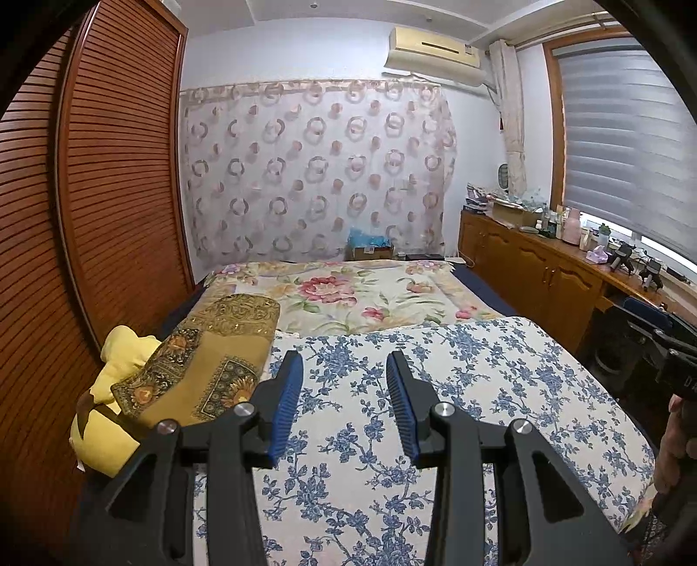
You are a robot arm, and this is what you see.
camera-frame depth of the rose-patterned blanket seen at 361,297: Relative to the camera, the rose-patterned blanket seen at 361,297 sits at a depth of 1.200 meters.
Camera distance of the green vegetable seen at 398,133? I can't find the green vegetable in this picture.
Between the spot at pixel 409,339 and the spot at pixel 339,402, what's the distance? The distance of the spot at pixel 409,339 from the spot at pixel 339,402 is about 0.184 meters.
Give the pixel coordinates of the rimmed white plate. There isn't a rimmed white plate in this view.
